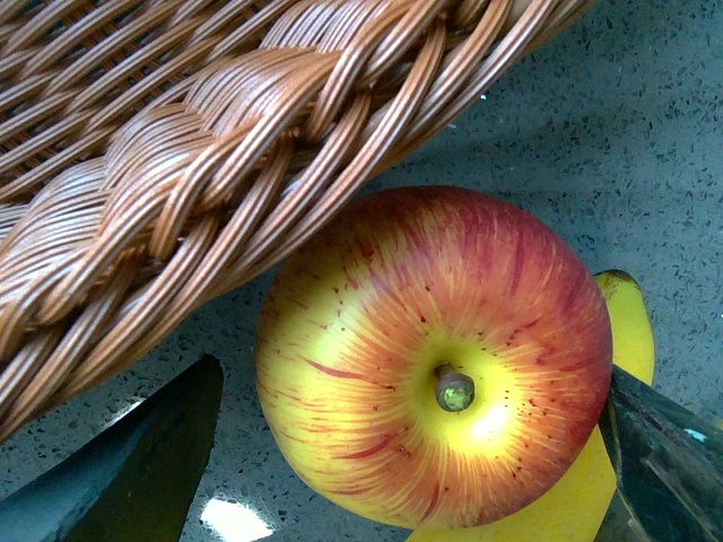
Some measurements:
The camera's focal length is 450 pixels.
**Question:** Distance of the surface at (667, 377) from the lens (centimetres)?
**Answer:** 17.1 centimetres.

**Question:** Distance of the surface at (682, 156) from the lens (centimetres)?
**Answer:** 15.6 centimetres.

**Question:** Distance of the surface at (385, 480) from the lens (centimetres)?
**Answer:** 7.6 centimetres.

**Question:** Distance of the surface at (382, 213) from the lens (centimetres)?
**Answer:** 7.8 centimetres.

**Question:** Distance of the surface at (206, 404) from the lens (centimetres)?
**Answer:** 8.9 centimetres.

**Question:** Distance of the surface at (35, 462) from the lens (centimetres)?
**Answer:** 12.8 centimetres.

